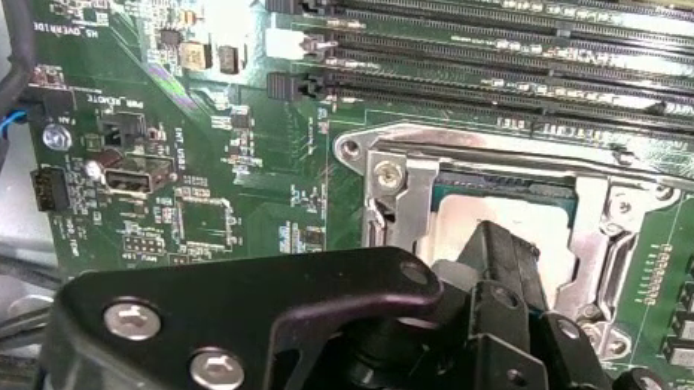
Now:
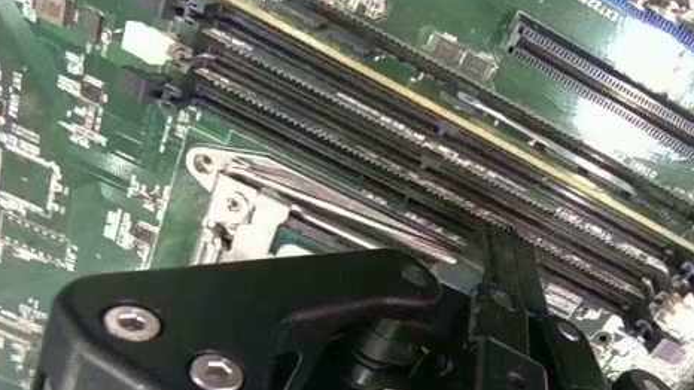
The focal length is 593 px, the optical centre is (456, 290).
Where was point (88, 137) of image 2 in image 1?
[247, 164]
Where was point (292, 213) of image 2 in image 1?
[442, 166]
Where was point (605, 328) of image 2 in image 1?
out of view
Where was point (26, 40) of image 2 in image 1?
[178, 96]
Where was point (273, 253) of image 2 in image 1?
[434, 210]
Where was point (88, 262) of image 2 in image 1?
hidden
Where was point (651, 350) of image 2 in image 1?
out of view
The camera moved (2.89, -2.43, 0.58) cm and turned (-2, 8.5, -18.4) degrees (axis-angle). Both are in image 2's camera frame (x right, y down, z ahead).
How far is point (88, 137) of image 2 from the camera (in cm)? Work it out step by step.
In image 1: (247, 164)
Lens distortion: small
With the camera's turn undone = (247, 164) rotated by (2, -8.5, 18.4) degrees = (200, 55)
Parallax in x = 200 - 88 = 112 px
Pixels from centre = 200 - 456 = -256 px
Depth = (focal length * move right - pixels from centre * move ahead) / parallax = (593 * 2.89 - (-256) * 0.58) / 112 = (1713.77 - (-148.48)) / 112 = 1862.25 / 112 = 16.6 cm
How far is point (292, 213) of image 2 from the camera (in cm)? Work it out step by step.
In image 1: (442, 166)
Lens distortion: small
With the camera's turn undone = (442, 166) rotated by (2, -8.5, 18.4) degrees = (398, 131)
Parallax in x = 398 - 292 = 106 px
Pixels from centre = 398 - 456 = -58 px
Depth = (focal length * move right - pixels from centre * move ahead) / parallax = (593 * 2.89 - (-58) * 0.58) / 106 = (1713.77 - (-33.64)) / 106 = 1747.41 / 106 = 16.5 cm
